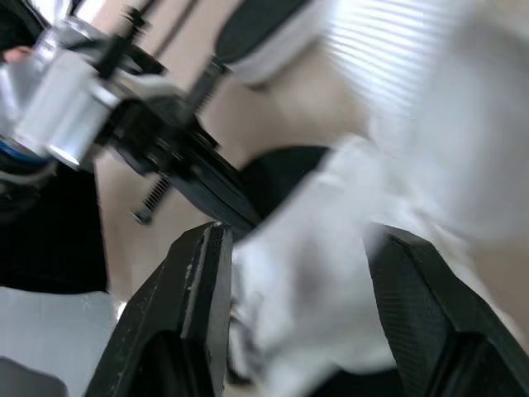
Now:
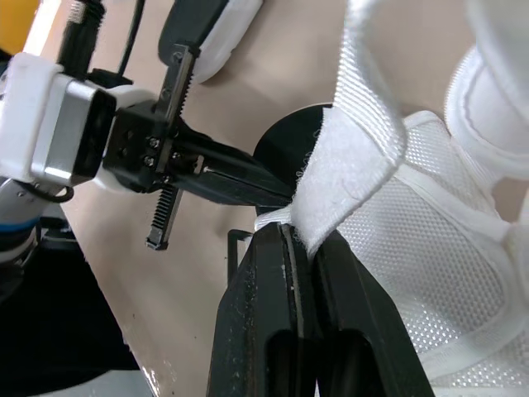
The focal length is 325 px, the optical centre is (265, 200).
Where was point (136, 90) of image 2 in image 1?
[167, 85]
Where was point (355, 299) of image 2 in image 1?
on the gripper
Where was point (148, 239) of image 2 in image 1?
[138, 213]
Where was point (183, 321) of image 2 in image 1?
hidden
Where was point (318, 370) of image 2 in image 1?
on the gripper
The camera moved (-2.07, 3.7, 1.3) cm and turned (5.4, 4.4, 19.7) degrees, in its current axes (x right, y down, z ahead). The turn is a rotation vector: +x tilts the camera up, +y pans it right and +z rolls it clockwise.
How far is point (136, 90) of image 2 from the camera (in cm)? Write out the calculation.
Match in image 1: (167, 85)
Lens distortion: small
Corrected for the turn = (167, 85) rotated by (-5.4, -4.4, -19.7) degrees = (114, 159)
Parallax in y = 159 - 90 = 69 px
Pixels from centre = 159 - 200 = -41 px
Depth = (focal length * move down - pixels from centre * move ahead) / parallax = (325 * 3.7 - (-41) * 1.3) / 69 = (1202.5 - (-53.3)) / 69 = 1255.8 / 69 = 18.2 cm
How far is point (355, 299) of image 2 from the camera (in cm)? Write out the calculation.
Match in image 1: it moves with the camera, so can't triangulate
Depth: about 6.2 cm
